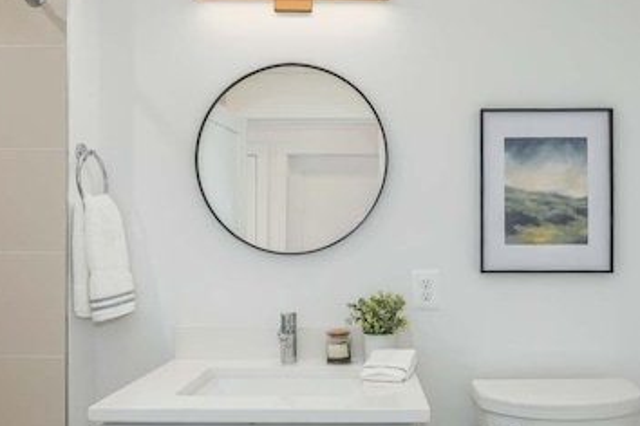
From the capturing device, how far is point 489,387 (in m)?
1.54

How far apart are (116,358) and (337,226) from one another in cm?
82

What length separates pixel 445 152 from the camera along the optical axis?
1.80 metres

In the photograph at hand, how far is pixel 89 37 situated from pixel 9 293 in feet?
2.64

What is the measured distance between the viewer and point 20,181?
1678mm

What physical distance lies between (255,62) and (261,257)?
2.03ft

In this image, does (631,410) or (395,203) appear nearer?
(631,410)

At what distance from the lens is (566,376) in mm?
1691

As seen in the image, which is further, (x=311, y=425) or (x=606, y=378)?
(x=606, y=378)

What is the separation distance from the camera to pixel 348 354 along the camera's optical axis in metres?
1.69

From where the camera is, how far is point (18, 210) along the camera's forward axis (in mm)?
1668

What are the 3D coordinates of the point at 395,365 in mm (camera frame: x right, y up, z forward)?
(197, -399, 1423)

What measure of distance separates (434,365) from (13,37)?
5.09 ft

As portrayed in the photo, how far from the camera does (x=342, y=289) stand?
178 cm

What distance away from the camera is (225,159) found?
72.4 inches

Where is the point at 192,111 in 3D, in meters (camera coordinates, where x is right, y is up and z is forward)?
(-0.40, 0.32, 1.87)

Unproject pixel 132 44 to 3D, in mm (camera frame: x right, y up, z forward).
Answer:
(-582, 523, 1902)

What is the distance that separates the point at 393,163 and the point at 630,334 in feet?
3.06

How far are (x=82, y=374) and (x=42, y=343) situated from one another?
16cm

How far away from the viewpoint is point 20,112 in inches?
66.7
